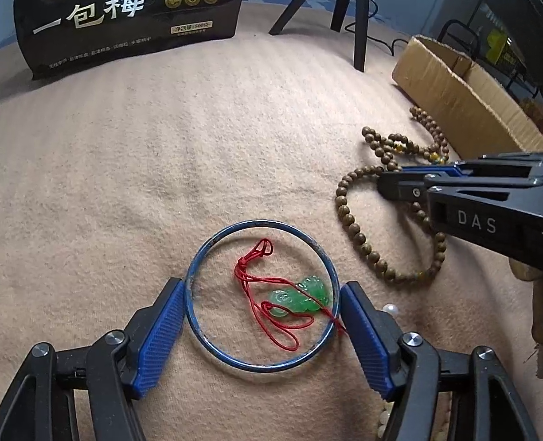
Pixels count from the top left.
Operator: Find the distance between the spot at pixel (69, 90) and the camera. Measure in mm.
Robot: The distance from the camera to the spot at pixel (69, 90) comes out to 173 mm.
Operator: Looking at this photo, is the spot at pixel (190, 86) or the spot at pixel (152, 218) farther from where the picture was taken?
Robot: Between the spot at pixel (190, 86) and the spot at pixel (152, 218), the one lying at greater depth is the spot at pixel (190, 86).
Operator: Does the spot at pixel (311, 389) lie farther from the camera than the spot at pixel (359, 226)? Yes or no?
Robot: No.
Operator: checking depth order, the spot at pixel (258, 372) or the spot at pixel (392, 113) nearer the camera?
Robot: Between the spot at pixel (392, 113) and the spot at pixel (258, 372), the nearer to the camera turns out to be the spot at pixel (258, 372).
